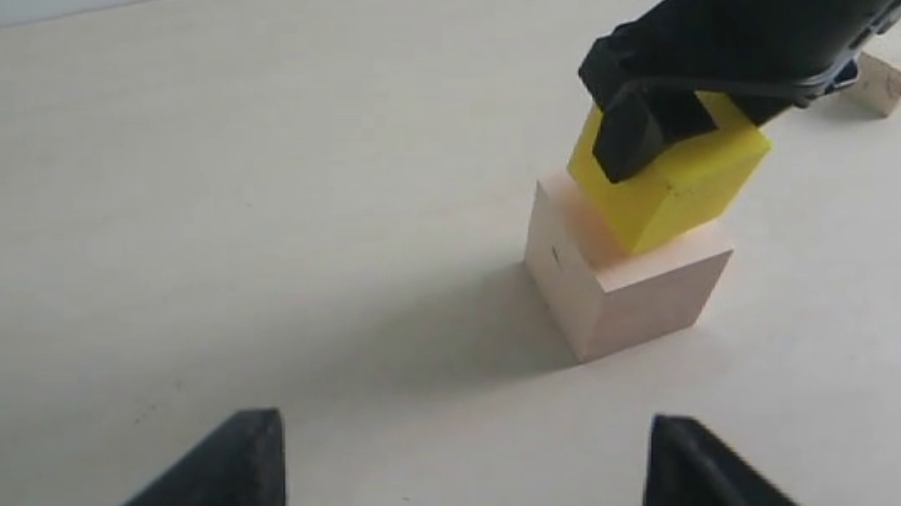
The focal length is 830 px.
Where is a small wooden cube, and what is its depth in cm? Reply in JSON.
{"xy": [613, 299], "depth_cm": 42.6}
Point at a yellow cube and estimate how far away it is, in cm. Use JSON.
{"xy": [684, 189], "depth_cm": 37.6}
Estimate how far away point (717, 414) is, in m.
0.464
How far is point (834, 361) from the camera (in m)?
0.487
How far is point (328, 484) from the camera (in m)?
0.431
